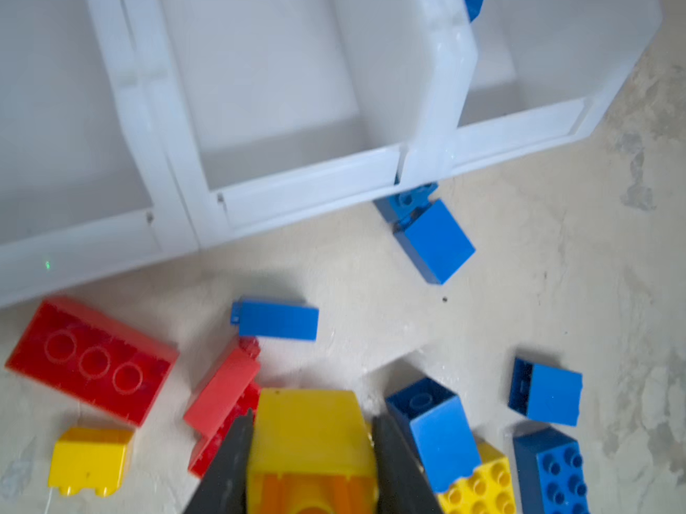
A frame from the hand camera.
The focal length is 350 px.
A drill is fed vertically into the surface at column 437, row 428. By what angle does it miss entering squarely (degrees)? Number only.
1
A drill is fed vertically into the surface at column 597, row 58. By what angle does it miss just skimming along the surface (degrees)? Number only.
3
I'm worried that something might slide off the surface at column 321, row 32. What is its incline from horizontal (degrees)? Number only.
2
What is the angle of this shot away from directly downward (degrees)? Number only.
16
